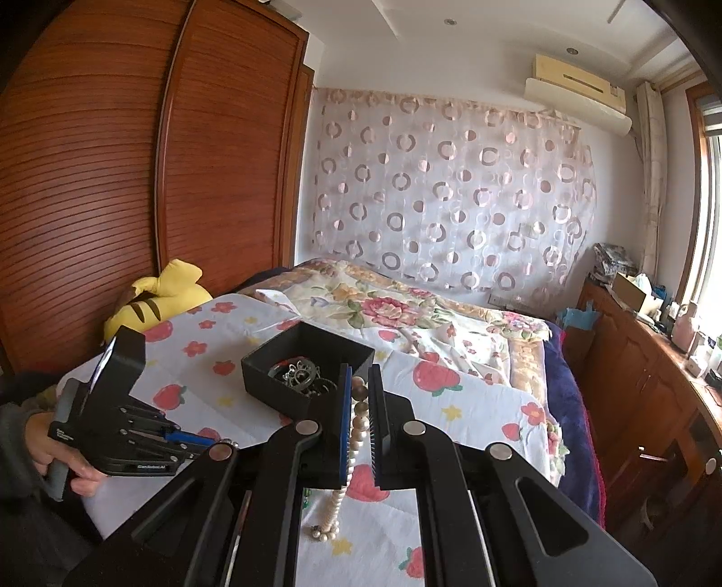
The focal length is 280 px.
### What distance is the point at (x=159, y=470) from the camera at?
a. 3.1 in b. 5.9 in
b. 5.9 in

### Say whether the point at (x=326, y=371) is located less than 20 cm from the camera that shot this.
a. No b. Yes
a. No

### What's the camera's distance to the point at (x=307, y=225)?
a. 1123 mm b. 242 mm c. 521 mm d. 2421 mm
d. 2421 mm

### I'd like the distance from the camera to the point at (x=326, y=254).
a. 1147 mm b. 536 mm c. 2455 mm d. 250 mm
c. 2455 mm

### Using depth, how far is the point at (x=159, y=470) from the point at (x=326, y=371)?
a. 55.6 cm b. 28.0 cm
b. 28.0 cm

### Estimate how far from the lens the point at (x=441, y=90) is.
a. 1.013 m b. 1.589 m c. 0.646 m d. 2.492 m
b. 1.589 m

